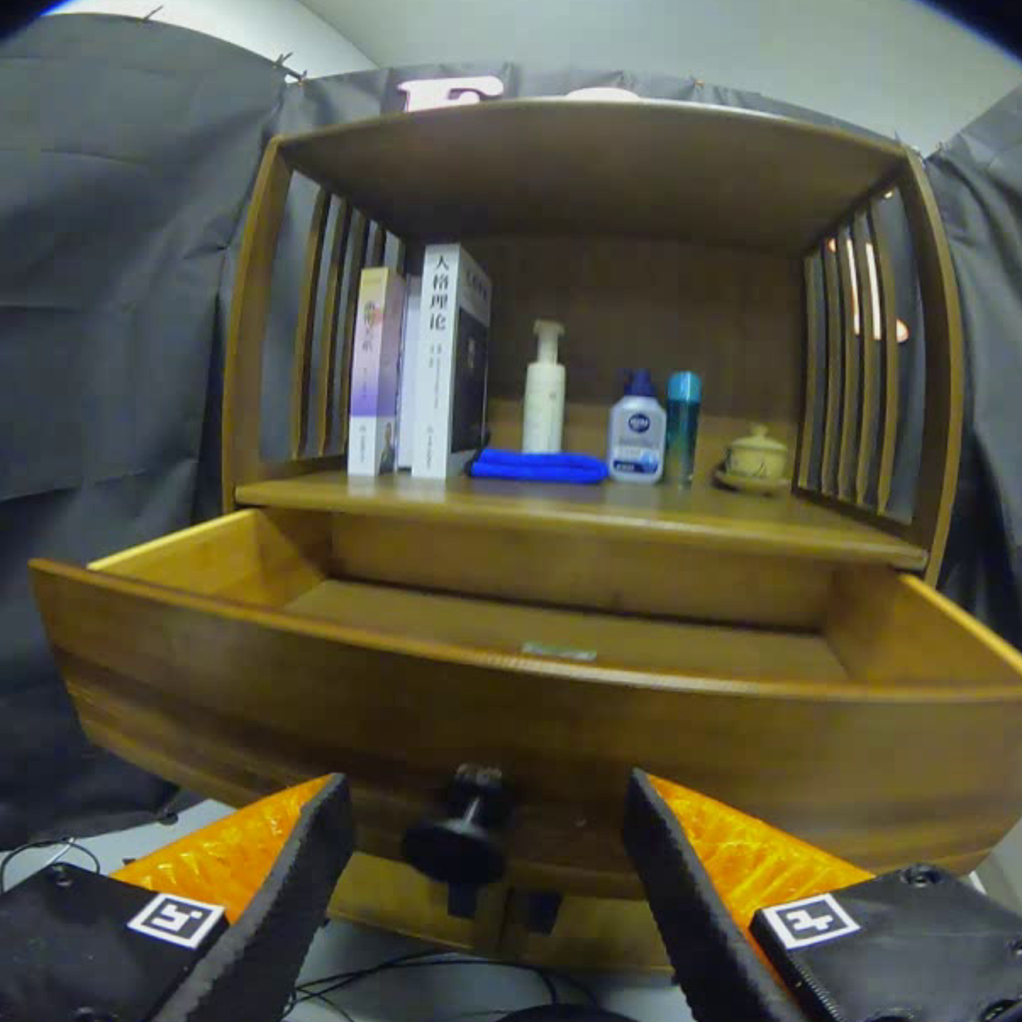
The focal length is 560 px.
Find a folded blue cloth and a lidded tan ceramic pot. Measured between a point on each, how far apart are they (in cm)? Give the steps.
Folded blue cloth: pixel (538, 466), depth ~ 53.7 cm
Lidded tan ceramic pot: pixel (756, 458), depth ~ 54.3 cm
Gap across the image ~ 23.9 cm
Depth gap = 54.3 - 53.7 = 0.6 cm
Distance = sqrt(gap across the image**2 + depth gap**2) = sqrt(23.9**2 + 0.6**2) = 23.9 cm
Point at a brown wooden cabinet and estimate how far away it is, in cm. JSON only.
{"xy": [590, 273], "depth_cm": 61.4}
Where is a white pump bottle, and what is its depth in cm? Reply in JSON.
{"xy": [544, 387], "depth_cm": 57.1}
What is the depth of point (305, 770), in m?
0.214
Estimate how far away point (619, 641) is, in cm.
42.9
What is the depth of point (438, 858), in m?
0.170
